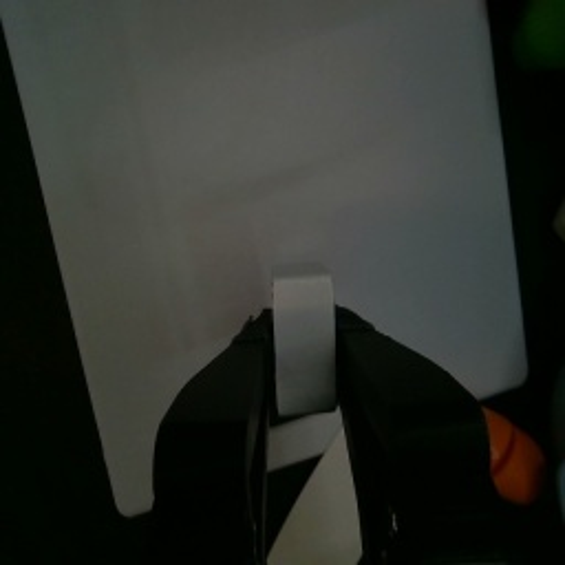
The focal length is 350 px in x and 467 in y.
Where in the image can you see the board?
(243, 157)

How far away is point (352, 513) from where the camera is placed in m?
0.243

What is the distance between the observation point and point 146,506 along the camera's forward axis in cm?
21.8

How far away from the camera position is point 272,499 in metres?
0.236

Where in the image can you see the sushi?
(299, 316)
